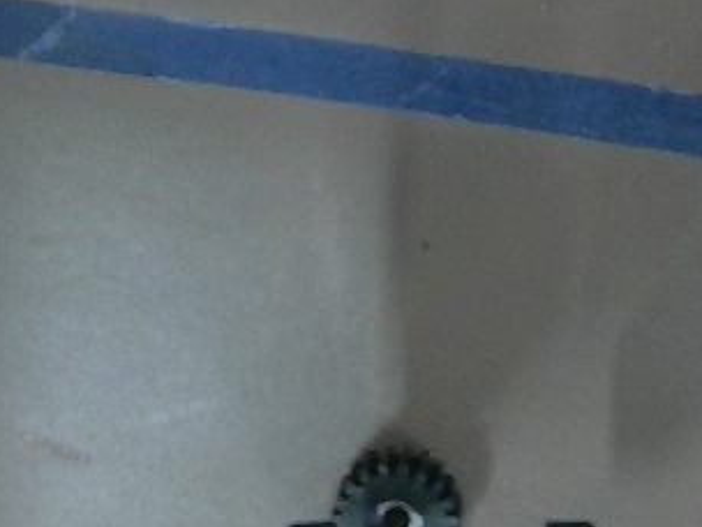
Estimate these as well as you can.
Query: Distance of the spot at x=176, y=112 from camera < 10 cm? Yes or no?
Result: no
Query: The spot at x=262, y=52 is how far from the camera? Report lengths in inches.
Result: 7 in
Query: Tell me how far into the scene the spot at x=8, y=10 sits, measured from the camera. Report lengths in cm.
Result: 18 cm
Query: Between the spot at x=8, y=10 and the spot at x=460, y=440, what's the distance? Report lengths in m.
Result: 0.11 m
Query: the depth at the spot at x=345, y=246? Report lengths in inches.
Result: 7 in
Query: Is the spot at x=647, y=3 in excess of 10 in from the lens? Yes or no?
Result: no
